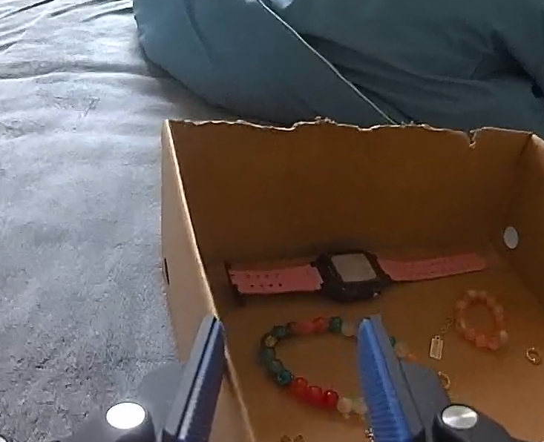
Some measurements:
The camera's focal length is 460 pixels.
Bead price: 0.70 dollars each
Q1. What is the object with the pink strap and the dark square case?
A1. A wristwatch

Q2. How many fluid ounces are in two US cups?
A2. There are 16 US fluid ounces in two US cups.

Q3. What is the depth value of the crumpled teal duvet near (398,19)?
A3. Approximately 46.3 cm.

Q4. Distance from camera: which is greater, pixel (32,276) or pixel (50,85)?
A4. The farther one is pixel (50,85).

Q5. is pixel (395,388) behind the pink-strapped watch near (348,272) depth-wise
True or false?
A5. False.

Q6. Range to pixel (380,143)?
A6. The depth is 29.5 cm.

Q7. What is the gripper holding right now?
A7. The gripper isn't holding anything; its jaws are open.

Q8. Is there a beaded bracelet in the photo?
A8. Yes, there is.

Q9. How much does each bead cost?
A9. Each bead costs 0.70 dollars.

